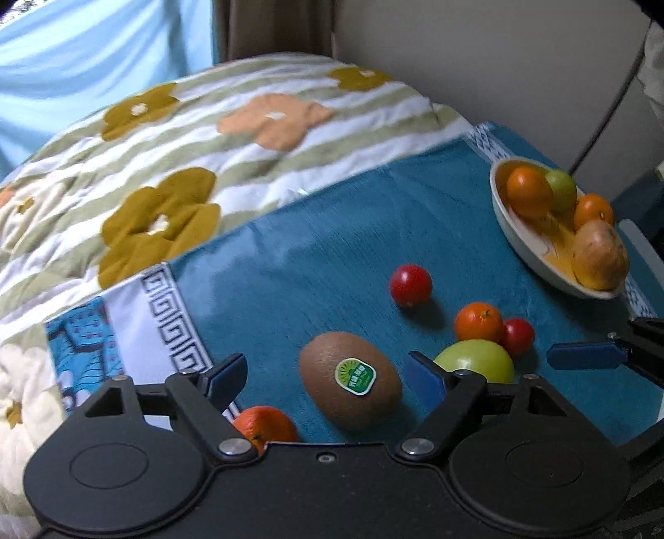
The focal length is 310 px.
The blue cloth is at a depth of 245mm.
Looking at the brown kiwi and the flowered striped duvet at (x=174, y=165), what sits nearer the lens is the brown kiwi.
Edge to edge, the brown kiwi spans 47mm.
